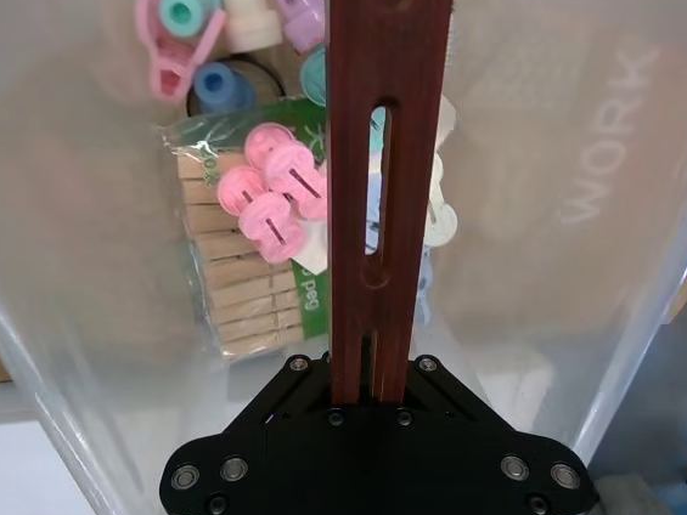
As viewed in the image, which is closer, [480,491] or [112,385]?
[480,491]

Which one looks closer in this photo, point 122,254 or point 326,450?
point 326,450

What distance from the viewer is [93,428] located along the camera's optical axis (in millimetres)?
383

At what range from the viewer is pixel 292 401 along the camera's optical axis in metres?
0.136

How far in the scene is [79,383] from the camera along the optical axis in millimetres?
379

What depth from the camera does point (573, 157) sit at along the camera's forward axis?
376mm

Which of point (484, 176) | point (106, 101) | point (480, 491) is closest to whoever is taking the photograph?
point (480, 491)

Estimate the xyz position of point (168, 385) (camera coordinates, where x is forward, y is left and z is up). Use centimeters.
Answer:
(39.6, 14.8, -10.8)

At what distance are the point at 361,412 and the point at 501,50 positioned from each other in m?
0.283

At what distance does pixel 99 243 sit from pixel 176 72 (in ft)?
0.446

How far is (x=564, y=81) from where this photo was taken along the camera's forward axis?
342 mm

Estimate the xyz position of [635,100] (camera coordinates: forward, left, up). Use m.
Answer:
(0.364, -0.219, 0.119)

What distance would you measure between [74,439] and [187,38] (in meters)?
0.319

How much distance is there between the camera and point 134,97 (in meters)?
0.280

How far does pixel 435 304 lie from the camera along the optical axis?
42.2cm

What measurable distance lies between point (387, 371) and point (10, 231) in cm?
30.0

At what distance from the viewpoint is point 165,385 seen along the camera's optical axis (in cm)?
39.6

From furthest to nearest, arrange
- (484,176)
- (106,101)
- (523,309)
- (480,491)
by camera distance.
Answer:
(523,309) → (484,176) → (106,101) → (480,491)

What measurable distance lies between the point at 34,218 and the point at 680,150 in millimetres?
493

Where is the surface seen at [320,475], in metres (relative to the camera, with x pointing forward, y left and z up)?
(0.107, 0.005, -0.049)

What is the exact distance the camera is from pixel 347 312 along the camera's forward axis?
4.55 inches

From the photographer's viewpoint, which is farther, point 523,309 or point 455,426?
point 523,309

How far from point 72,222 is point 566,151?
0.364 metres
